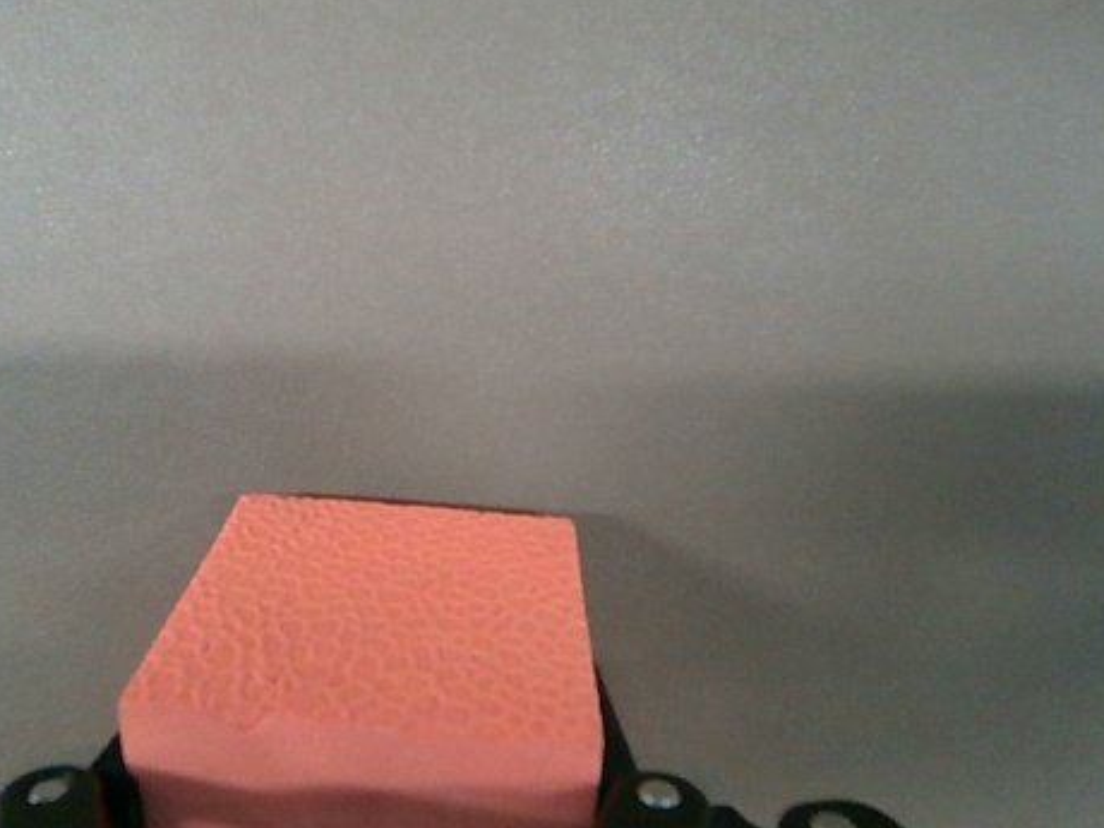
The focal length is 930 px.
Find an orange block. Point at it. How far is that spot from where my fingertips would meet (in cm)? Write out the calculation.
Where the fingertips would meet: at (386, 731), depth: about 16.4 cm
Orange block: at (366, 723), depth: about 11.3 cm
Forward = object depth - fingertip depth = 11.3 - 16.4 = -5.1 cm
Right of the fingertips: about 0.1 cm
Down from the fingertips: about -2.0 cm
Distance = sqrt(forward^2 + right^2 + down^2) = sqrt((-5.1)^2 + 0.1^2 + (-2.0)^2) = 5.5 cm
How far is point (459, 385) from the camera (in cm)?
17.3
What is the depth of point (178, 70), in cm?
16.7
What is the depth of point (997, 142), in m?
0.17
